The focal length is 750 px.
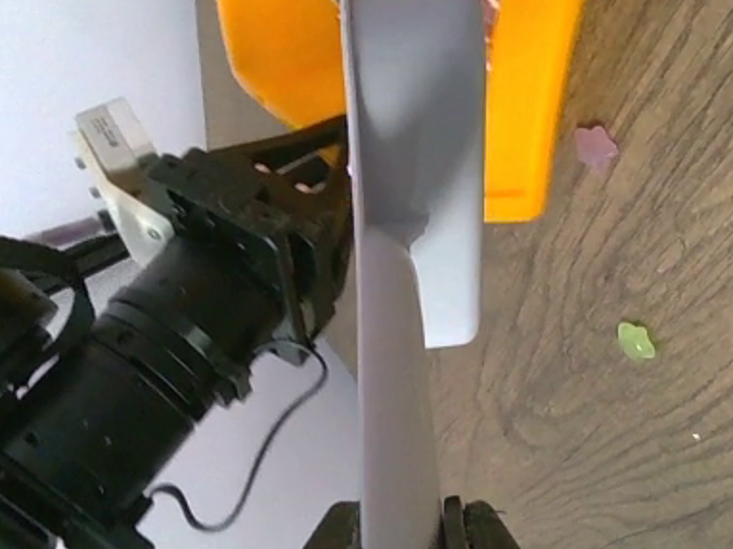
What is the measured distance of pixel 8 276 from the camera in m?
0.26

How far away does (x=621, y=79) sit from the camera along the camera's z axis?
28.8 cm

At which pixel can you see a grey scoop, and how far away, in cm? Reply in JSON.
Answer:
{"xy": [412, 69], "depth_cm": 12.1}

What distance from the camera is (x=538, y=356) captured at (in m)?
0.44

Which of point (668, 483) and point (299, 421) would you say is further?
point (299, 421)

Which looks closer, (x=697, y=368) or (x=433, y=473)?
(x=433, y=473)

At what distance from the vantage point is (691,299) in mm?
313

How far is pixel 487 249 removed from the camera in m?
0.43

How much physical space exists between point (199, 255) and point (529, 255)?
186 mm

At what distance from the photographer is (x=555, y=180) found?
0.35m

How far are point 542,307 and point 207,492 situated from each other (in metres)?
0.46

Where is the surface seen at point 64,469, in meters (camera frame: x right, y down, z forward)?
(-0.100, 0.064, 0.249)

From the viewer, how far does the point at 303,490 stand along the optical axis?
0.75m

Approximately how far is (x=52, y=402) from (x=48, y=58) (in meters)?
0.45

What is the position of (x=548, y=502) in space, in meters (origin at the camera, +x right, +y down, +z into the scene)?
(0.129, 0.162, 0.523)

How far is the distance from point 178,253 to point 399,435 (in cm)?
21.8

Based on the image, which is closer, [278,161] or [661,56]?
[661,56]

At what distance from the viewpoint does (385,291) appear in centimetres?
11.0
